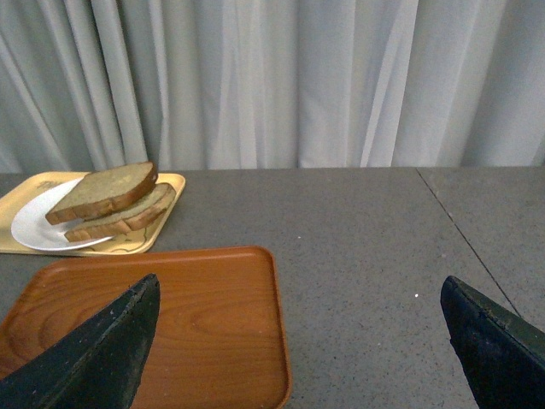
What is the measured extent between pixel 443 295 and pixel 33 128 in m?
0.766

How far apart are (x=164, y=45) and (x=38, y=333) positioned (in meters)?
0.453

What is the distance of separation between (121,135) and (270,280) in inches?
17.38

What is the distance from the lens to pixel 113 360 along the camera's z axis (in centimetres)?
7.4

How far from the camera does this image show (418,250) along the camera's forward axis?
0.479 metres

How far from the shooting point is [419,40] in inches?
21.48

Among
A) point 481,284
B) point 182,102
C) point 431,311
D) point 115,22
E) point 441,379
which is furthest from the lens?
point 182,102

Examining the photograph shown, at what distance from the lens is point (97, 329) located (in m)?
0.074

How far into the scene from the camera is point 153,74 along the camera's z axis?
0.598 meters

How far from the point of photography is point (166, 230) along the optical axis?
0.527m

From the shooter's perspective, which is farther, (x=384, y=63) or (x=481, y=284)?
(x=384, y=63)

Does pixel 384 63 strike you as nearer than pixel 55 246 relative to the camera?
No

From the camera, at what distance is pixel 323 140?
0.645m

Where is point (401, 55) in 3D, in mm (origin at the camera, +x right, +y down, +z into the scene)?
(207, -239, 544)

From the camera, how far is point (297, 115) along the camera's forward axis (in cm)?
63.8

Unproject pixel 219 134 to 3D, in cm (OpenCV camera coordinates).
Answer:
(-9.9, -13.1, 64.3)

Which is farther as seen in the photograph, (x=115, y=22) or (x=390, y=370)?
(x=115, y=22)

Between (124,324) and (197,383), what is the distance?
283 mm

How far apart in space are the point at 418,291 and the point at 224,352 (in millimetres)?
243

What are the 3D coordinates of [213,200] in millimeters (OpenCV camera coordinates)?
(-104, -7, 599)

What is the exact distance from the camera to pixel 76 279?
0.440 metres

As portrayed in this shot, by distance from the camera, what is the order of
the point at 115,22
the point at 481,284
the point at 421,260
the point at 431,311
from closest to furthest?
the point at 431,311, the point at 481,284, the point at 421,260, the point at 115,22

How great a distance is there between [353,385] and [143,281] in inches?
11.58
